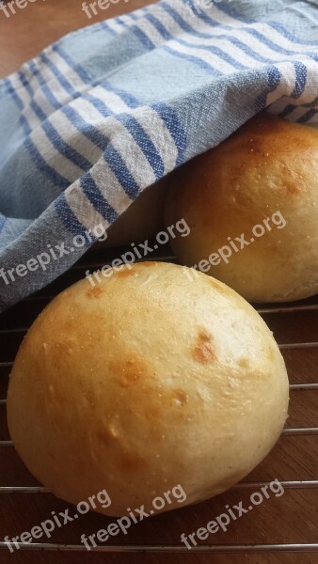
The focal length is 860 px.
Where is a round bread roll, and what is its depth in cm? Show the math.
Location: (147, 388)
Opposite edges: (7, 413), (284, 366)
Apparent span = √((284 - 7)² + (413 - 366)²) = 281 px
Actual span ≈ 9.8 cm
Depth = focal length · actual span / apparent span = 860 · 9.8 / 281 = 30.0 cm
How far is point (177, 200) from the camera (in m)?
0.374
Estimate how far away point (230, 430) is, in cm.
29.5
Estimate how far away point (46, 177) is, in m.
0.387
